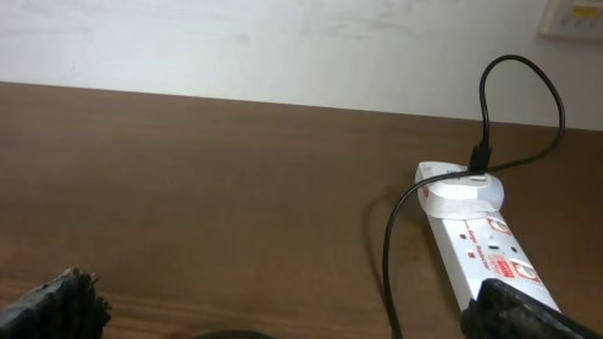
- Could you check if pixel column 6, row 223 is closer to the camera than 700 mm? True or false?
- true
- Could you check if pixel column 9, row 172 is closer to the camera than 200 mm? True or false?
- false
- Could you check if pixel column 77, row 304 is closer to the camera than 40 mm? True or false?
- false
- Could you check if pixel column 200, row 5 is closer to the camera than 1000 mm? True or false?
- true
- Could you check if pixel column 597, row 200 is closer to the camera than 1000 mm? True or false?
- true
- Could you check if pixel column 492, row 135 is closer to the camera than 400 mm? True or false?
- false
